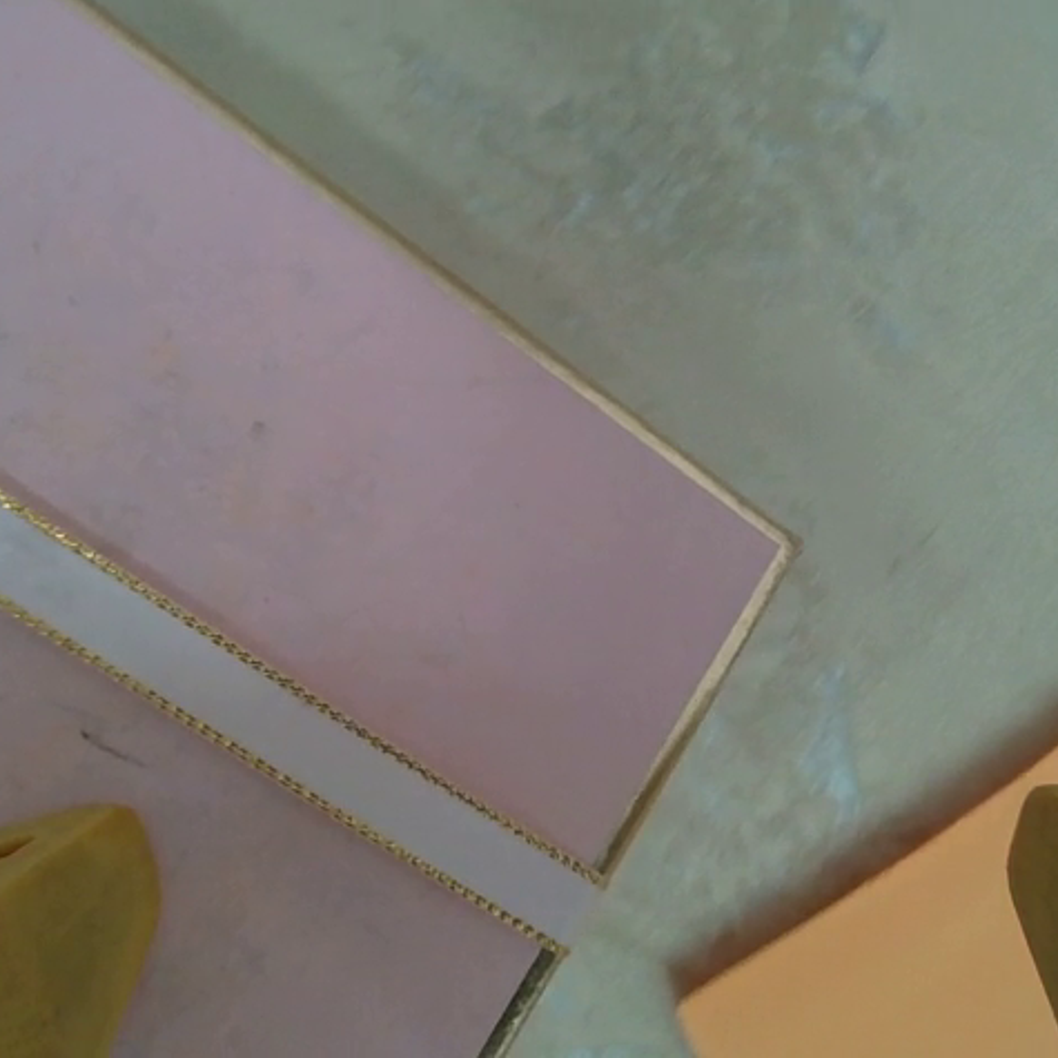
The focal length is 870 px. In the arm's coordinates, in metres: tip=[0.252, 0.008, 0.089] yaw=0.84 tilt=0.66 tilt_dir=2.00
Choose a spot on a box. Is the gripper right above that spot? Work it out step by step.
Box: pixel (306, 433)
Spot straight below the gripper: (545, 816)
Error right in the image ~ -0.029 m
Error up in the image ~ 0.045 m
Image right, in the arm's axes = (cos(yaw), sin(yaw)) = (cos(0.84), sin(0.84)) = (0.667, 0.745)
Image up, in the arm's axes = (-sin(yaw), cos(yaw)) = (-0.745, 0.667)
Move = error right * image right + error up * image up = -0.029 * (0.667, 0.745) + 0.045 * (-0.745, 0.667) = (-0.053, 0.008) m
Target = tip + move = (0.252, 0.008) + (-0.053, 0.008) = (0.199, 0.016) m
Distance to move = sqrt((-0.053)**2 + 0.008**2) = 0.054 m
Lined up (within 0.02 m)? 0.054 >= 0.02, so no
